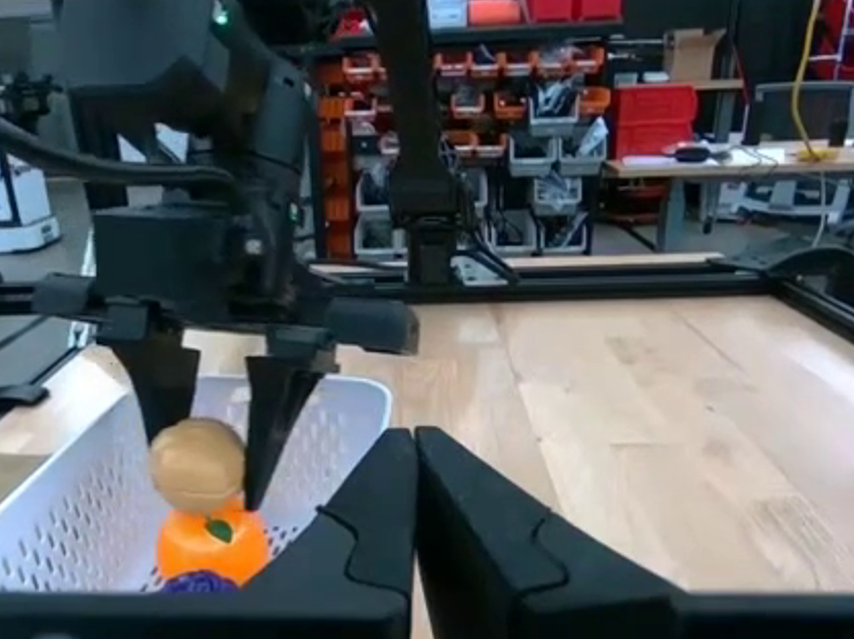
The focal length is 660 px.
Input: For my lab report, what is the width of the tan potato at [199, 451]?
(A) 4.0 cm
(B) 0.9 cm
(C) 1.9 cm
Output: (A) 4.0 cm
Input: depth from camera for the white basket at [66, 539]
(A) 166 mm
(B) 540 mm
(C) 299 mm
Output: (C) 299 mm
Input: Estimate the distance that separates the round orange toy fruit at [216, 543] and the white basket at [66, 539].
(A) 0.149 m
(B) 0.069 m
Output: (B) 0.069 m
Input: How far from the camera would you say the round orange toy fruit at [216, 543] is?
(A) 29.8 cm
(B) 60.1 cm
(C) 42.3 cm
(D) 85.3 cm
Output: (A) 29.8 cm
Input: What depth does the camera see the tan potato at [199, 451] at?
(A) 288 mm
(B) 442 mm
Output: (A) 288 mm
